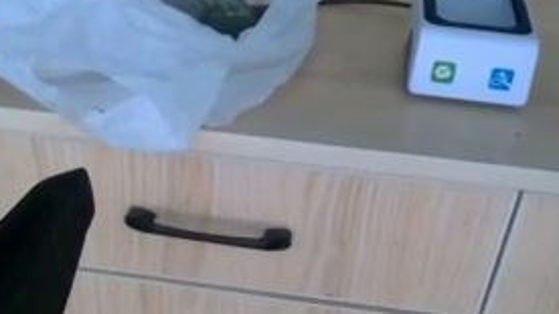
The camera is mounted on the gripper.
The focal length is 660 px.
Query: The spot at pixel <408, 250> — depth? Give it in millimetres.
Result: 495 mm.
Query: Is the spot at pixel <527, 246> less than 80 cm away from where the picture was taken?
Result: Yep.
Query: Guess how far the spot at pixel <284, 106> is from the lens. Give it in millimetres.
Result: 496 mm.
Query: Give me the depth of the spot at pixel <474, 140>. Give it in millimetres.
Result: 474 mm.
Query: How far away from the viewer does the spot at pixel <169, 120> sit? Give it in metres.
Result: 0.417 m.
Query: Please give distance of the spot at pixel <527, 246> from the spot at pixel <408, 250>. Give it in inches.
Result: 3.4 in.
